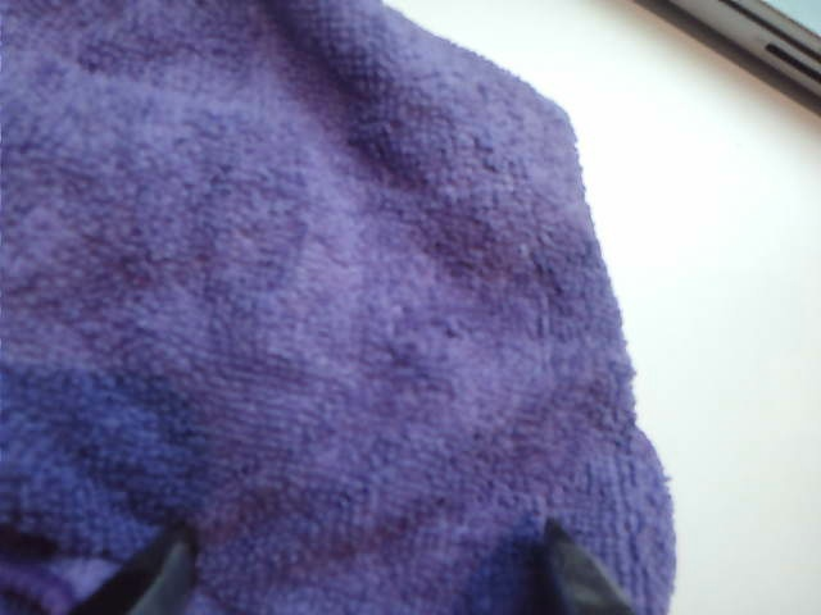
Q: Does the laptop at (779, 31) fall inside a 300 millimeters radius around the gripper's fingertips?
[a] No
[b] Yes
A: b
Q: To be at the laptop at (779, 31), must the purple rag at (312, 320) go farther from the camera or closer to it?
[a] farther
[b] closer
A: a
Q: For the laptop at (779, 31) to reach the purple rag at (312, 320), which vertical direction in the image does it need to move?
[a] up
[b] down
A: b
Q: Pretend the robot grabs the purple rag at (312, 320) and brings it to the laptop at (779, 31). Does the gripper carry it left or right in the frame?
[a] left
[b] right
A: b
